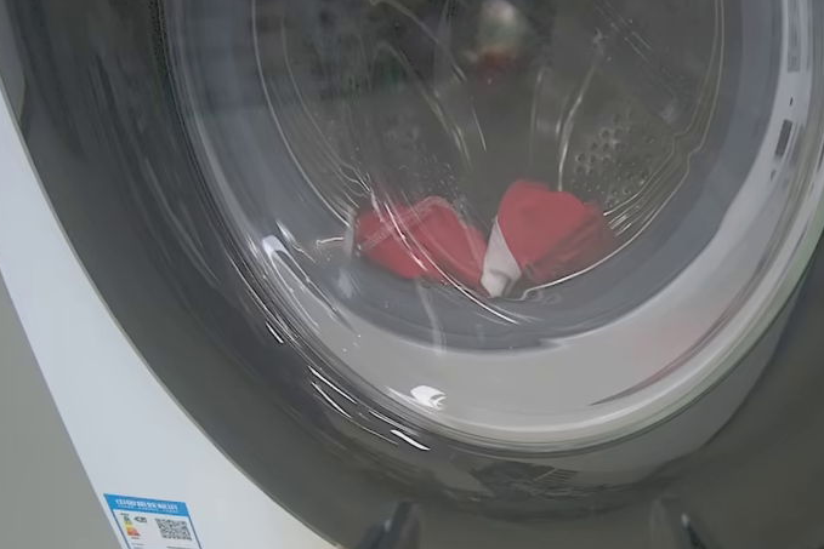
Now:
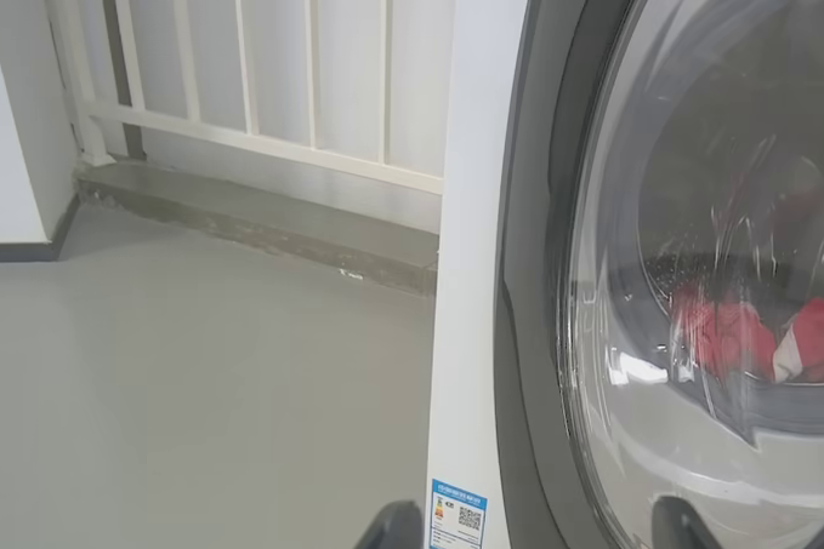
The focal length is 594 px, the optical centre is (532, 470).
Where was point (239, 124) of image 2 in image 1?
out of view
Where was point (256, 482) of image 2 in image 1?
out of view
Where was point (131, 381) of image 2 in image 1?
out of view
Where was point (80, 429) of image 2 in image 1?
out of view
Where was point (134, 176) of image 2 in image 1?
out of view
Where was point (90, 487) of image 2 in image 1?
out of view
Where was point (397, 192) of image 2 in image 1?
hidden
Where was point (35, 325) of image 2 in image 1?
out of view
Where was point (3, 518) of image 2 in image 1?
out of view
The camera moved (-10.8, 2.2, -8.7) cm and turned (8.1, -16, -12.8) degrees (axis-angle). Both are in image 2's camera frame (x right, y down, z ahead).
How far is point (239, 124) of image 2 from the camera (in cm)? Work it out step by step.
Match in image 1: out of view, so can't triangulate
Depth ≈ 141.1 cm
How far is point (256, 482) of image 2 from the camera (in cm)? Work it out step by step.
Match in image 1: out of view, so can't triangulate
Depth ≈ 85.2 cm
